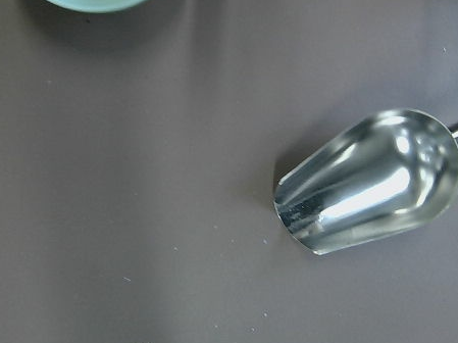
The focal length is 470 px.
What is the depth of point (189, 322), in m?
0.399
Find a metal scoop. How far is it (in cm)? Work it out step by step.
Location: (387, 176)
Opposite edges: (408, 109), (438, 213)
Apparent size = √((438 − 408)² + (213 − 109)²) = 108 px
True size ≈ 8.7 cm
Distance = focal length × true size / apparent size = 470 × 8.7 / 108 = 37.9 cm
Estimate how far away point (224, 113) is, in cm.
39.4
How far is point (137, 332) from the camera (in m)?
0.396
